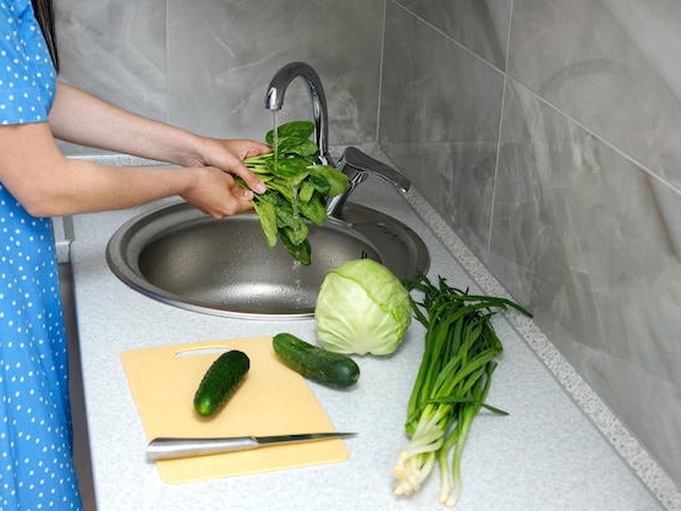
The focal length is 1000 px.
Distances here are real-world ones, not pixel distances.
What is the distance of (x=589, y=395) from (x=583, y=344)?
0.08 metres

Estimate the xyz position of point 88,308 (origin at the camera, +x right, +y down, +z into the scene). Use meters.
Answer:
(-0.41, 0.09, 1.64)

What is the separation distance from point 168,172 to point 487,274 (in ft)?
2.01

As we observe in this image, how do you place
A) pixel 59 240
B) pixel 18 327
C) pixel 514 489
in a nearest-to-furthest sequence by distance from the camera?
pixel 514 489
pixel 18 327
pixel 59 240

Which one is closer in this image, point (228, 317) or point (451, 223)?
point (228, 317)

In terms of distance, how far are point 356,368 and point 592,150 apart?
44 cm

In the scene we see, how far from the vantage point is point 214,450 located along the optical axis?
1.24 m

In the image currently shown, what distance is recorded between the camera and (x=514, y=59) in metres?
1.61

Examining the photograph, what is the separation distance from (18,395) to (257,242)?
0.75 m

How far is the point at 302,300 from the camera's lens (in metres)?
2.09

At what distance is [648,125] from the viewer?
1.23 m

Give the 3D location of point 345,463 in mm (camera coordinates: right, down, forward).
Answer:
(6, 259, 1244)

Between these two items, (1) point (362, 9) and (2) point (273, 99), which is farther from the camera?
(1) point (362, 9)

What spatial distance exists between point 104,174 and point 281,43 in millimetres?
944

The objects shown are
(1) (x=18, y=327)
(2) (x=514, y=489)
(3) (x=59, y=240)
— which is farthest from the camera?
(3) (x=59, y=240)

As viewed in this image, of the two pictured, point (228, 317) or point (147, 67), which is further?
point (147, 67)

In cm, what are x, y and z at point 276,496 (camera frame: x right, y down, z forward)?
(-7, 28, 118)

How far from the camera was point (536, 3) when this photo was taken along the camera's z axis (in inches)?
59.7

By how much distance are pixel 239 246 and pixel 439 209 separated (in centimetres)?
43

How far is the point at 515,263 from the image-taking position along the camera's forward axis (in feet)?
5.47

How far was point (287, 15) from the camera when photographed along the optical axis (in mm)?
2188

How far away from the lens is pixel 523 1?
1555mm

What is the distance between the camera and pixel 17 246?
1.43 metres
